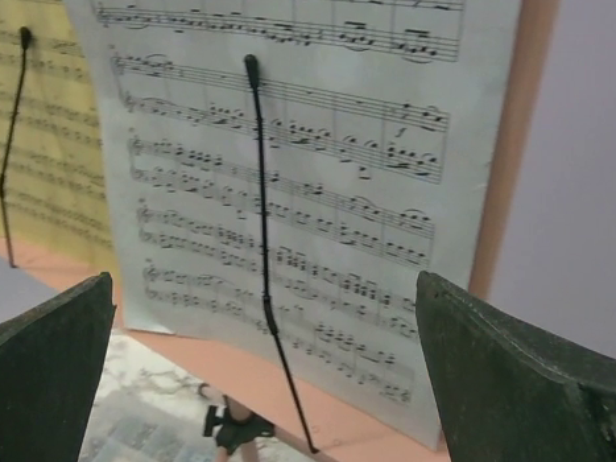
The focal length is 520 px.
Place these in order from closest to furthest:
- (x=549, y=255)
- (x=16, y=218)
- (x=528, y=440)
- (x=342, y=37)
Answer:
(x=528, y=440) → (x=342, y=37) → (x=16, y=218) → (x=549, y=255)

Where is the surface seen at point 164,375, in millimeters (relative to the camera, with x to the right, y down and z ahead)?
(-237, 238, 845)

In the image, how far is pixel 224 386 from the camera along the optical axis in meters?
0.302

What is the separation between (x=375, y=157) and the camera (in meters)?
0.202

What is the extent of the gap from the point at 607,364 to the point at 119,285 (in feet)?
1.088

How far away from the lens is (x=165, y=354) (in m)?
0.323

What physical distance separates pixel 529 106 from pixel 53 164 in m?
0.299

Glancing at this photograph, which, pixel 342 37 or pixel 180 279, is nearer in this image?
pixel 342 37

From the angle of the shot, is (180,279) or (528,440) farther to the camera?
(180,279)

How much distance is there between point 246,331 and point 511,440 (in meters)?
0.232

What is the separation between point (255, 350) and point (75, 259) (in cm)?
17.4

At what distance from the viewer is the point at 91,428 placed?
0.731 meters

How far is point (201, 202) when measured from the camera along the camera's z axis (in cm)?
27.4

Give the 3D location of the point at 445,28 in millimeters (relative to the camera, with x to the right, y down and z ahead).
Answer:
(43, -64, 163)

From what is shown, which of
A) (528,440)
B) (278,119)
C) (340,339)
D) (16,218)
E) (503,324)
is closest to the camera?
(528,440)

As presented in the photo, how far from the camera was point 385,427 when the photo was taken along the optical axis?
280mm

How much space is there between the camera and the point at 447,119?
178mm

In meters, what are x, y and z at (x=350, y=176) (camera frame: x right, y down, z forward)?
(0.017, -0.022, 0.213)

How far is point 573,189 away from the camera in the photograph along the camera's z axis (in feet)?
1.557

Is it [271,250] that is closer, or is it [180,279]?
[271,250]

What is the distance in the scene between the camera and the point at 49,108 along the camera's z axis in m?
0.311

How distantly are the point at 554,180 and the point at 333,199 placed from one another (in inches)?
13.49

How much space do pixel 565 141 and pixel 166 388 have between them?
0.668m
